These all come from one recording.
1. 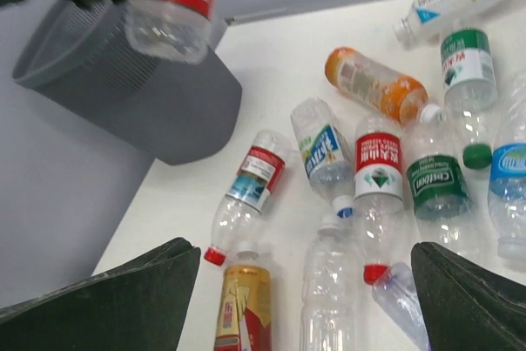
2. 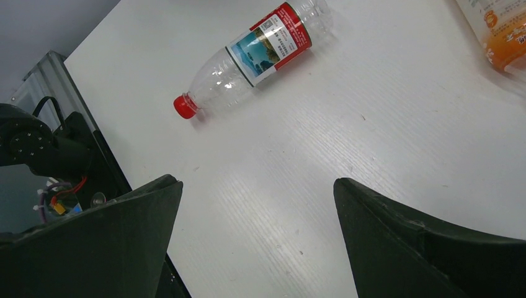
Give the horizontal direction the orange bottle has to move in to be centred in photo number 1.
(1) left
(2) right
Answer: 1
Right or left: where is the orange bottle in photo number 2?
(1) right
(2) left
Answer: 1
